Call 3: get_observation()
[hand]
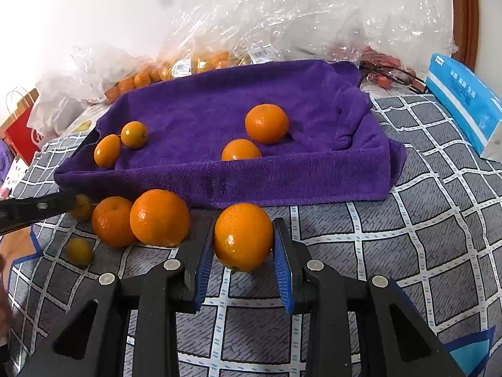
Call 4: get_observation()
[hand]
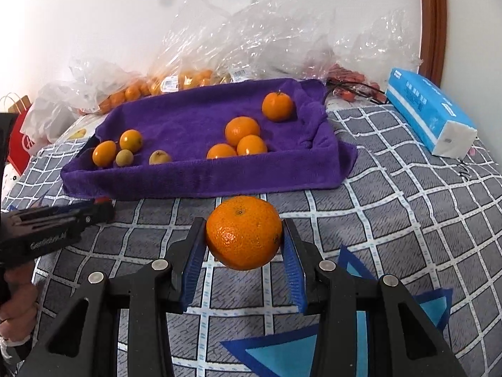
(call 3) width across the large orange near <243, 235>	2.9 cm
